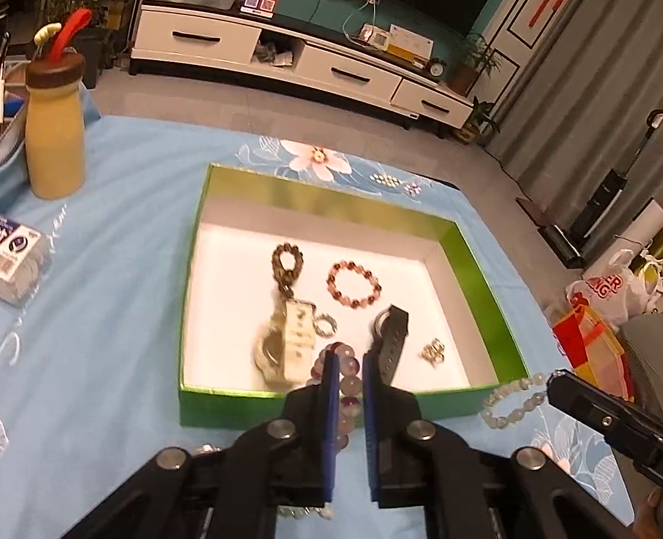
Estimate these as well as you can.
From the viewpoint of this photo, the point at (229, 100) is 1.5 metres away.
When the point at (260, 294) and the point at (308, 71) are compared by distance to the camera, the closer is the point at (260, 294).
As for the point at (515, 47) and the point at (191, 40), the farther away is the point at (515, 47).
